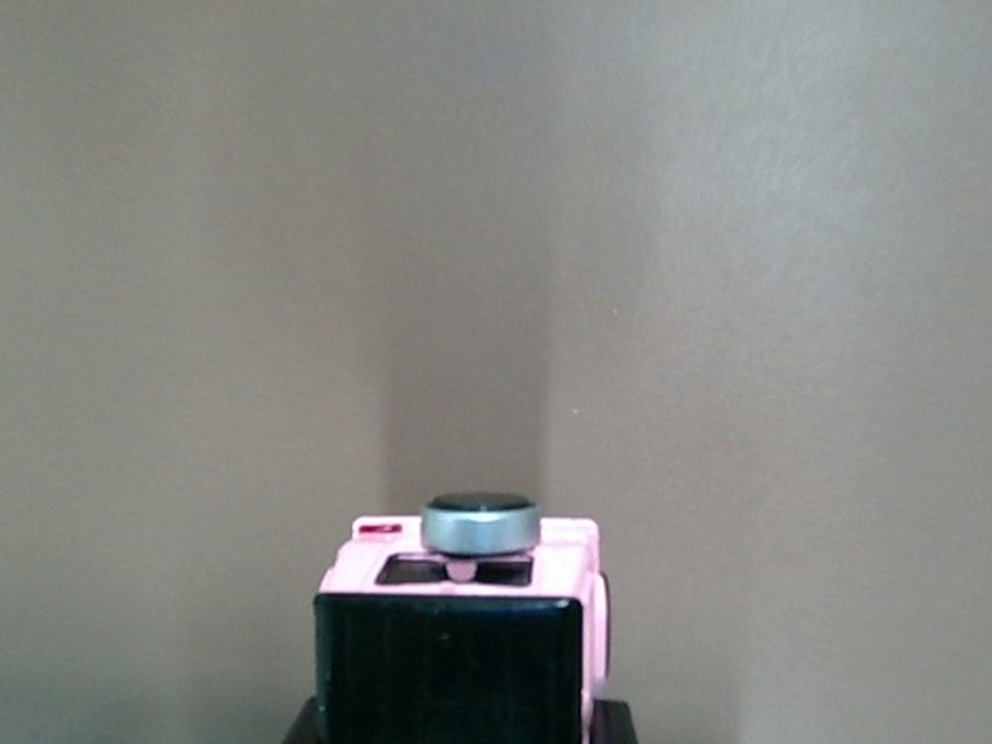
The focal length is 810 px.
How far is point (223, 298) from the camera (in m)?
0.268
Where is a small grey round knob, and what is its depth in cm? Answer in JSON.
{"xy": [470, 524], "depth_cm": 14.9}
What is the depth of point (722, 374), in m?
0.256
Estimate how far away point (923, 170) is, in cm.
24.8
